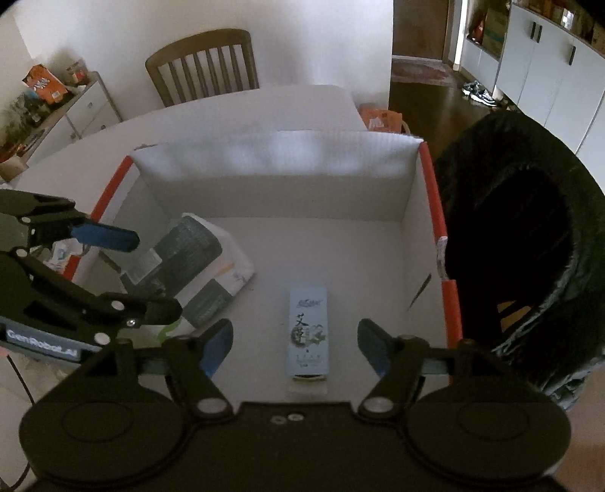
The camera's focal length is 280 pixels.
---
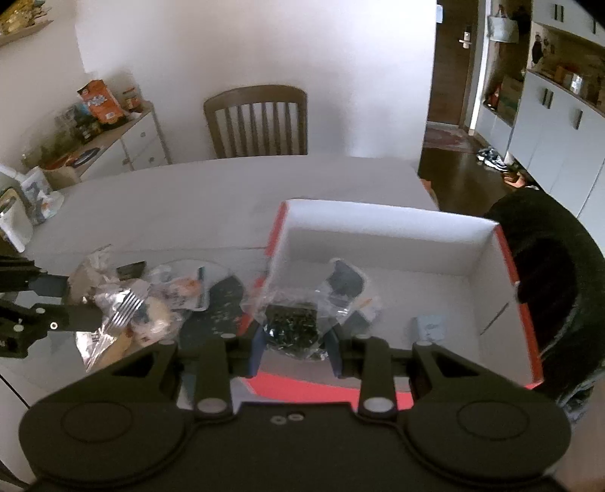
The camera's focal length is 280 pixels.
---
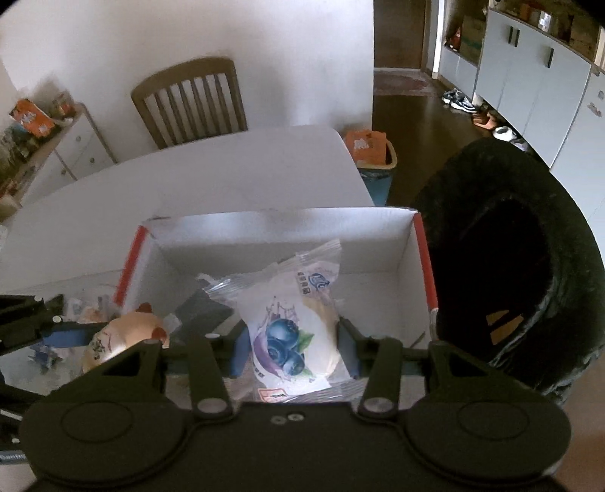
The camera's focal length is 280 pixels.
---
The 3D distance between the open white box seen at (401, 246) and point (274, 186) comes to twenty-three centimetres.
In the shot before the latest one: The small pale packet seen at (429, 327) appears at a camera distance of twenty-nine centimetres.
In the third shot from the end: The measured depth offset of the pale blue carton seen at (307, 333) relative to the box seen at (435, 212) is four centimetres.
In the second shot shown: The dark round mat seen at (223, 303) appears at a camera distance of thirty-seven centimetres.
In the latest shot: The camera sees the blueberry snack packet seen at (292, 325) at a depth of thirteen centimetres.
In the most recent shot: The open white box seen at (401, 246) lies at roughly twenty-seven centimetres from the camera.
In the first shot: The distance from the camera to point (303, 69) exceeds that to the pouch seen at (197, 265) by seventy-four centimetres.
